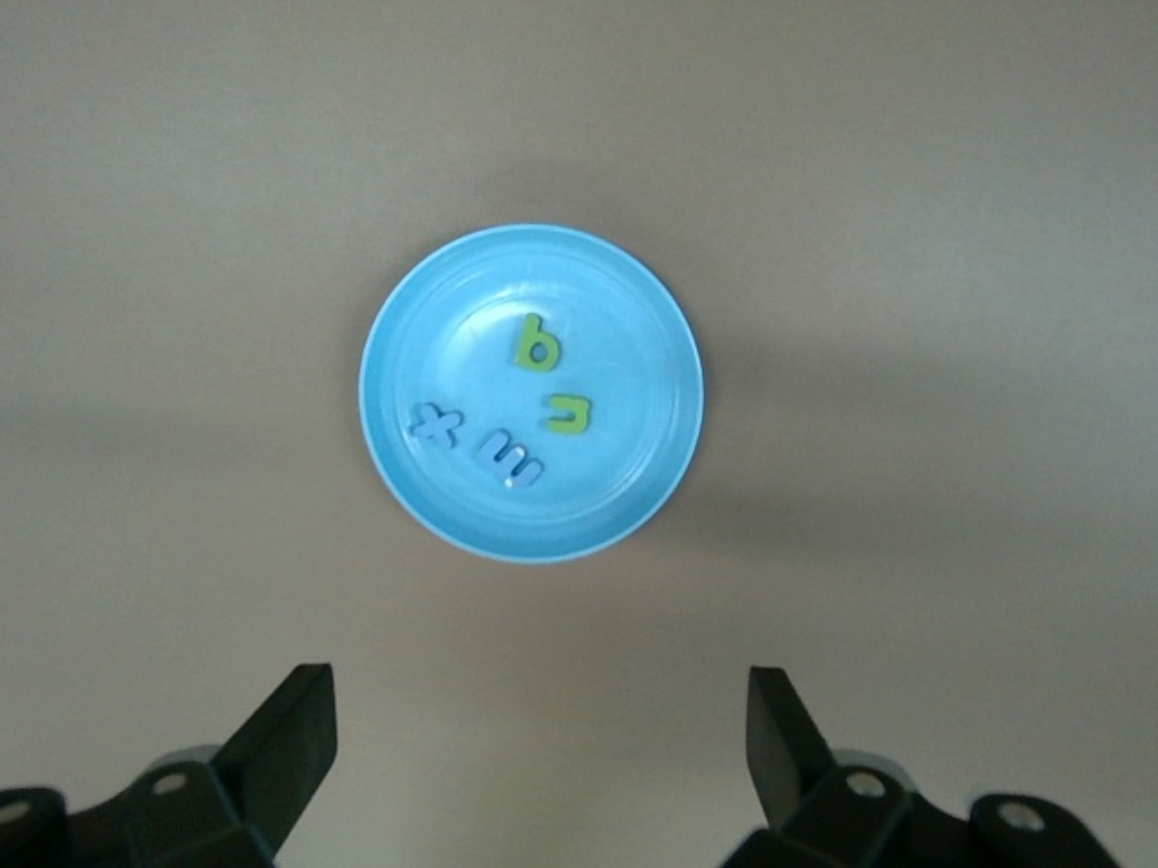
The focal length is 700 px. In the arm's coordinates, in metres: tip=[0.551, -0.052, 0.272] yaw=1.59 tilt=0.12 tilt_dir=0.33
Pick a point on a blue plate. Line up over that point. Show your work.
Blue plate: pixel (623, 483)
Going straight down, the gripper lands at: (551, 451)
Gap right in the picture ≈ 0.044 m
Gap up in the picture ≈ -0.020 m
Picture right, in the arm's axes = (cos(yaw), sin(yaw)) = (cos(1.59), sin(1.59)) = (-0.019, 1.000)
Picture up, in the arm's axes = (-sin(yaw), cos(yaw)) = (-1.000, -0.019)
Move = gap right × picture right + gap up × picture up = 0.044 × (-0.019, 1.000) + (-0.020) × (-1.000, -0.019) = (0.019, 0.044) m
Goal = tip + move = (0.551, -0.052) + (0.019, 0.044) = (0.570, -0.008) m
Length of the move = √(0.019² + 0.044²) = 0.048 m
Lined up to begin with (within 0.02 m)? 0.048 ≥ 0.02, so no
